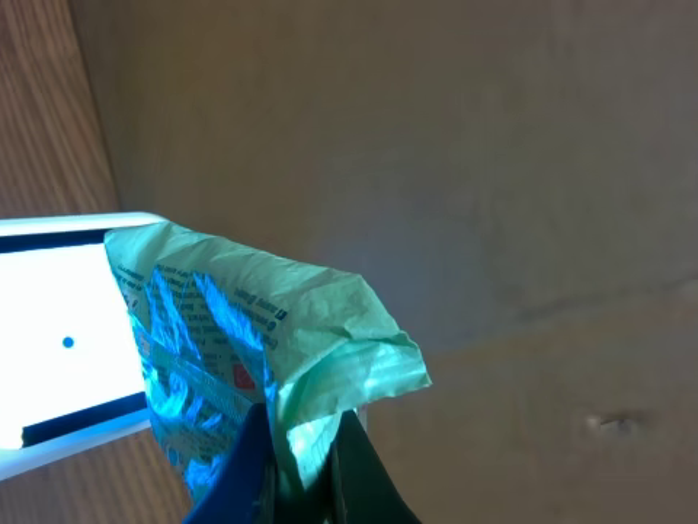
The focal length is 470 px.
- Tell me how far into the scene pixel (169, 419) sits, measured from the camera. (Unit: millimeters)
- approximately 129 mm
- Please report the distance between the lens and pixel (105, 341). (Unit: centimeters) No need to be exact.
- approximately 18 cm
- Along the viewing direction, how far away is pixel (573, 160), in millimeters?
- approximately 184 mm
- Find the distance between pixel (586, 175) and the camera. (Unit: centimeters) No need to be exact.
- approximately 18 cm
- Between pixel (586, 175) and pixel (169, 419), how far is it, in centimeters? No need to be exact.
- approximately 17 cm
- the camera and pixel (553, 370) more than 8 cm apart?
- yes
